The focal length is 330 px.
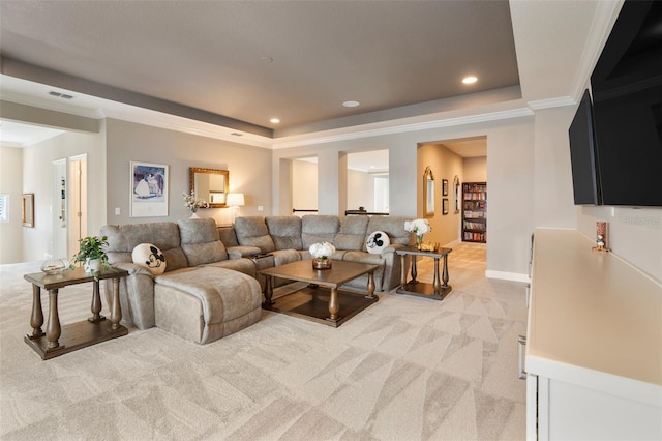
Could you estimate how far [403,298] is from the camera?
13.5ft

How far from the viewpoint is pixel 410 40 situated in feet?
10.3

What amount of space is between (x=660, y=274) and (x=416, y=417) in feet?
4.47

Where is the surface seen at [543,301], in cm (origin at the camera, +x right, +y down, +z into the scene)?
(73, 28, 112)

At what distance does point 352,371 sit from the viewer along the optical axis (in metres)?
2.35

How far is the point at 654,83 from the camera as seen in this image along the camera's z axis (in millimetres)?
1107

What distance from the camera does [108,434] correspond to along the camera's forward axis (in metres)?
1.73

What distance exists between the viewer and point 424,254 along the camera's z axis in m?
4.20

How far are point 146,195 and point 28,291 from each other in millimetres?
1974

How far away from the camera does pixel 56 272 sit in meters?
2.84

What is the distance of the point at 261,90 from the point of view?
14.9 feet

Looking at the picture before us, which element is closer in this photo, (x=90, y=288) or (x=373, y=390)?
(x=373, y=390)

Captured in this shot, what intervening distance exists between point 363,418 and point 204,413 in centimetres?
92

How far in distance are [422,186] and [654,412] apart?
576 centimetres

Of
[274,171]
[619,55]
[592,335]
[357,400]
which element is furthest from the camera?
[274,171]

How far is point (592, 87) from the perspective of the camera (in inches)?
74.5

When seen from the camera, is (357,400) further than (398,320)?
No

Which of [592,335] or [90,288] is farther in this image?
[90,288]

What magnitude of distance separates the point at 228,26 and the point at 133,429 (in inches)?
120

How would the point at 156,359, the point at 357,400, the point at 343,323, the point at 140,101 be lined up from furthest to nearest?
the point at 140,101 → the point at 343,323 → the point at 156,359 → the point at 357,400

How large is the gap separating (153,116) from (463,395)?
543 centimetres

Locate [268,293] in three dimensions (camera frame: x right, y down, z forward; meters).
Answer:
(-0.74, 0.86, 3.85)

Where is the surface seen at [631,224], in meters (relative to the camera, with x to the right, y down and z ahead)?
(1.77, 0.02, 1.92)
